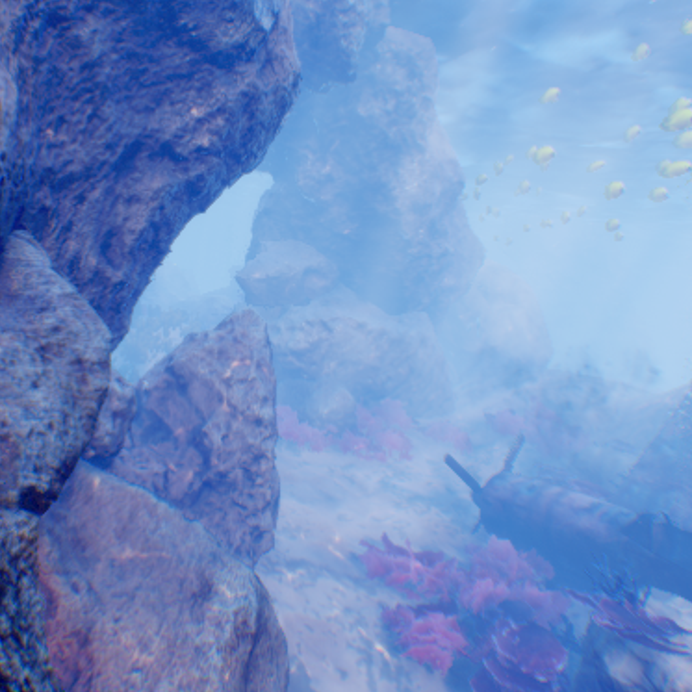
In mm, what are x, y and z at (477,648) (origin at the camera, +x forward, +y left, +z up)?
(9839, -1774, -4249)

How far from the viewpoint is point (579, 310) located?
5596 centimetres

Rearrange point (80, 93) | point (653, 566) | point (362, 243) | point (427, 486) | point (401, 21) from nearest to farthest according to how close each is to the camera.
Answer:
point (80, 93) → point (653, 566) → point (427, 486) → point (401, 21) → point (362, 243)

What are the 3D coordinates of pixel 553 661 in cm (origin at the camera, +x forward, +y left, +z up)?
(908, -259, -399)

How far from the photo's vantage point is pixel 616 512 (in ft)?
40.2

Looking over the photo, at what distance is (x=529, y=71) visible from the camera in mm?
21263

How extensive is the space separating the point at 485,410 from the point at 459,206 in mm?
8416

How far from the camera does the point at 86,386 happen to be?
4.58 metres

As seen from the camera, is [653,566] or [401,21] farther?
[401,21]

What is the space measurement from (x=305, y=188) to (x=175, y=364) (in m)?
11.8

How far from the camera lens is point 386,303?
2318 cm

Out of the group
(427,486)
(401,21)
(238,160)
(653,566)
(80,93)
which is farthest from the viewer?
(401,21)

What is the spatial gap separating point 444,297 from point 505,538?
13660mm

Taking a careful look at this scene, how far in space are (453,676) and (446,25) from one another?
16.9 metres

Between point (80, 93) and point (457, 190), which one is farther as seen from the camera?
point (457, 190)

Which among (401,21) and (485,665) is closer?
(485,665)

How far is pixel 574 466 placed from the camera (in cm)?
1731

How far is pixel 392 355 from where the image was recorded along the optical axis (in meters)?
20.3

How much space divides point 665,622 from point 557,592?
3.11 m

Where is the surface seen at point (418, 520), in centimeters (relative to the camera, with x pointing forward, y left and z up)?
(1457, -147, -376)

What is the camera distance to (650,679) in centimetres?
856

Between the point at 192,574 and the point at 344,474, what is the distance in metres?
9.60

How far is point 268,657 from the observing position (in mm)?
6820
